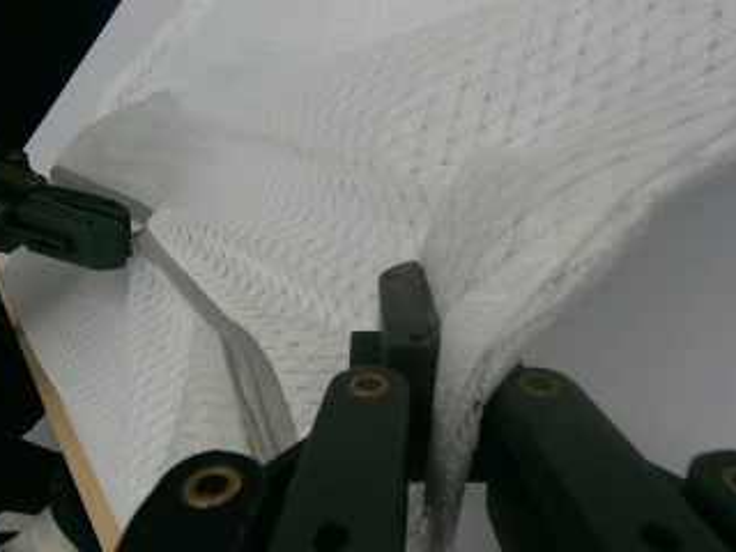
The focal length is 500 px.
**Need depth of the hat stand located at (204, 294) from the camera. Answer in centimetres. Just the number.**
No hat stand in this image.

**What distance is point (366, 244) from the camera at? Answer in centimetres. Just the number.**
17.2

